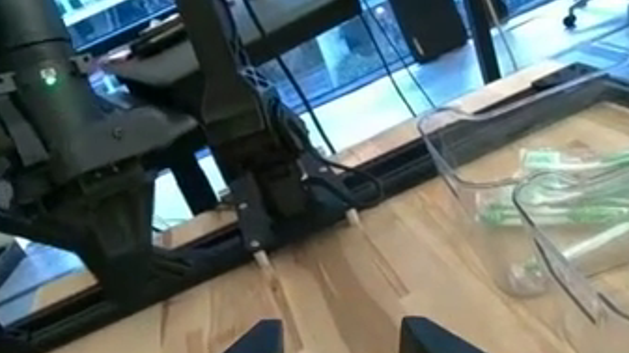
Which is farther out, the spot at (342,107) or the spot at (92,187)? Answer: spot at (342,107)
Distance to the spot at (107,6) exceeds distance to the spot at (139,275) by how much in m? Number only. Answer: 2.914
distance from camera to the spot at (501,301) in m? Number only. Answer: 0.456
When you look at this photo, can you tell me which of the two, the spot at (13,114) or the spot at (523,254), is positioned farther away from the camera that took it? Answer: spot at (523,254)
